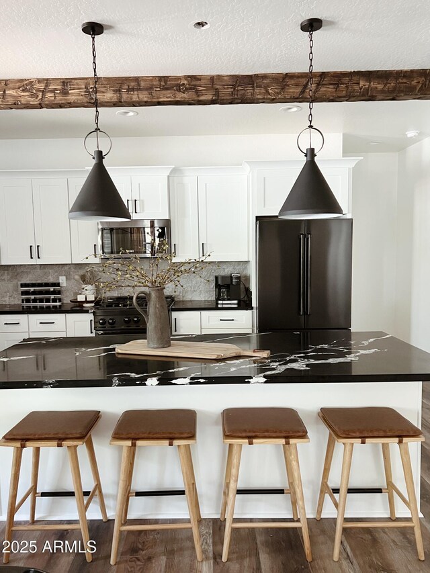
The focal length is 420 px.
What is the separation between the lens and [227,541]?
2.02m

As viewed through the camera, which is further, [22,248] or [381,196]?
[381,196]

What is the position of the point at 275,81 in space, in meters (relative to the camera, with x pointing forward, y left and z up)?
(3.02, -0.44, 1.49)

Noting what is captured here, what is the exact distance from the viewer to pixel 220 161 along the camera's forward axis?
464 cm

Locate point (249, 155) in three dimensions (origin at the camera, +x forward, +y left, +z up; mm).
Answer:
(4641, -386, 1461)

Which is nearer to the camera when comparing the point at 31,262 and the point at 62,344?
the point at 62,344

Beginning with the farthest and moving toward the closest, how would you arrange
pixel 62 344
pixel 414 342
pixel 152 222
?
pixel 414 342 → pixel 152 222 → pixel 62 344

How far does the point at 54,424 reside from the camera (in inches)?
81.1

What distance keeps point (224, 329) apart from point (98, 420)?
2.24m

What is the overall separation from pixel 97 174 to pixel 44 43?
0.96 meters

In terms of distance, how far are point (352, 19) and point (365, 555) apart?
2824 mm

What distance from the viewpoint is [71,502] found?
2371 millimetres

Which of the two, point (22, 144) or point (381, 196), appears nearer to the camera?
point (22, 144)

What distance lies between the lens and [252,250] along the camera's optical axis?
430 centimetres

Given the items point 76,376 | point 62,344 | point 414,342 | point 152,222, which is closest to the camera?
point 76,376

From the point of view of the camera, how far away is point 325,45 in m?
2.62

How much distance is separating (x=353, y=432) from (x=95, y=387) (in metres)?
1.37

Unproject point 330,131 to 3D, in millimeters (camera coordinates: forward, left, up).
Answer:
(4430, -1227, 1652)

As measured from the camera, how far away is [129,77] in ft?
10.0

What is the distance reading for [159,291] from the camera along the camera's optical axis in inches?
93.2

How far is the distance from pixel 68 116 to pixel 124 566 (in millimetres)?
3533

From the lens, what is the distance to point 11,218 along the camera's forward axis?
4.43 metres

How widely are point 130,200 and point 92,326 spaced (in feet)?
4.48
